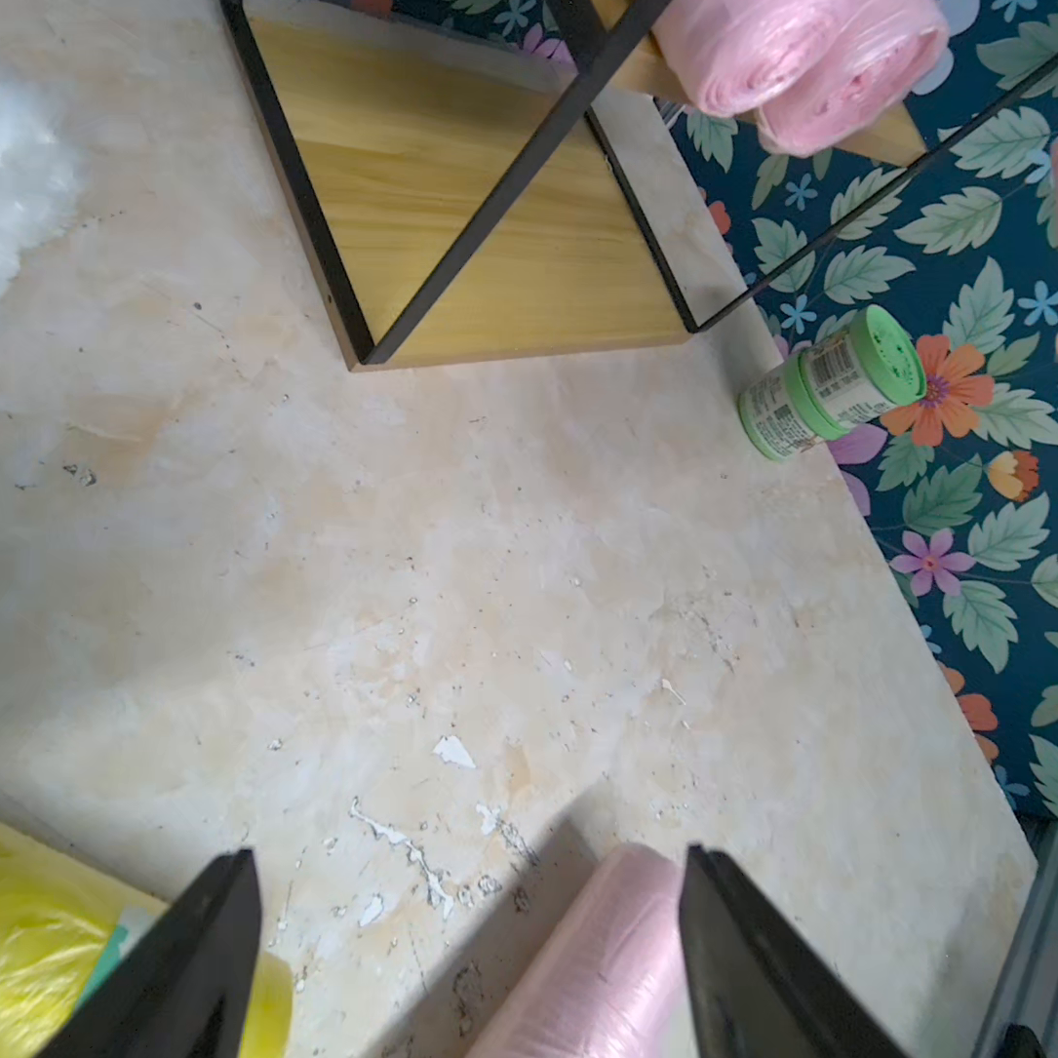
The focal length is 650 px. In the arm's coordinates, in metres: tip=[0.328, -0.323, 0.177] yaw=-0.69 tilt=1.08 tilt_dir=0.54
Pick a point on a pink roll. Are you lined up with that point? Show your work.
Pink roll: pixel (575, 1032)
Spot straight below the gripper: (218, 898)
Offset right in the image ≈ 0.113 m
Offset up in the image ≈ -0.036 m
Image right, in the arm's axes = (cos(yaw), sin(yaw)) = (cos(-0.69), sin(-0.69)) = (0.771, -0.637)
Image up, in the arm's axes = (-sin(yaw), cos(yaw)) = (0.637, 0.771)
Move = offset right × image right + offset up × image up = 0.113 × (0.771, -0.637) + (-0.036) × (0.637, 0.771) = (0.064, -0.100) m
Target = tip + move = (0.328, -0.323) + (0.064, -0.100) = (0.392, -0.423) m
Length of the move = √(0.064² + (-0.100)²) = 0.119 m
Lined up (within 0.02 m)? 0.119 ≥ 0.02, so no
